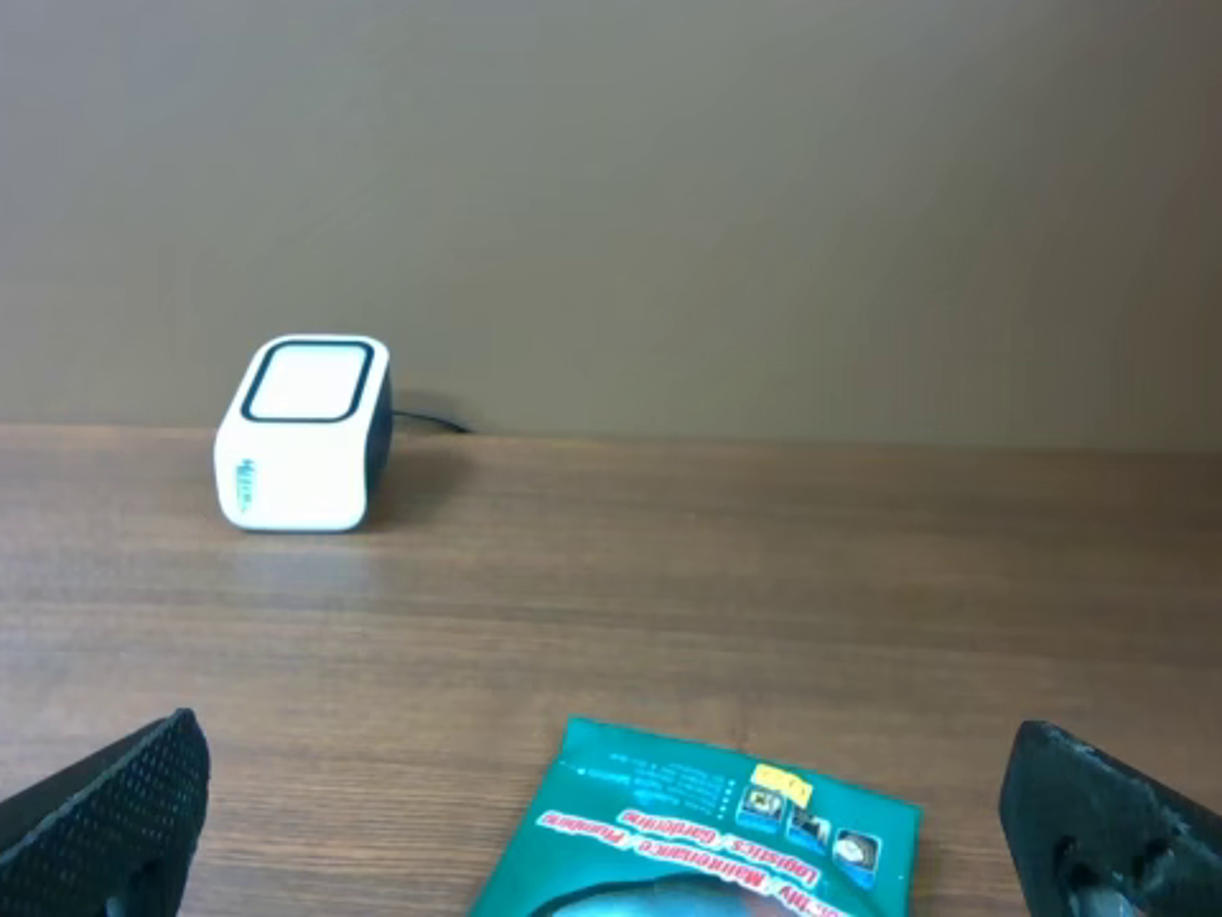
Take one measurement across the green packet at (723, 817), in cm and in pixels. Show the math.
Real size ≈ 14.0 cm
Edges: (525, 817), (917, 817)
Size in pixels = 917 - 525 = 392 px
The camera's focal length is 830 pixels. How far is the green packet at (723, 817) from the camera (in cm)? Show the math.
Depth = focal length * real size / size in pixels = 830 * 14.0 / 392 = 29.6 cm
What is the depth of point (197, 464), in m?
0.58
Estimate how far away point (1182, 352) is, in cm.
61.7
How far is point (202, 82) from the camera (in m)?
0.55
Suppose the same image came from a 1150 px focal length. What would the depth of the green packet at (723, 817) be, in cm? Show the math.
Depth = focal length * real size / size in pixels = 1150 * 14.0 / 392 = 41.1 cm
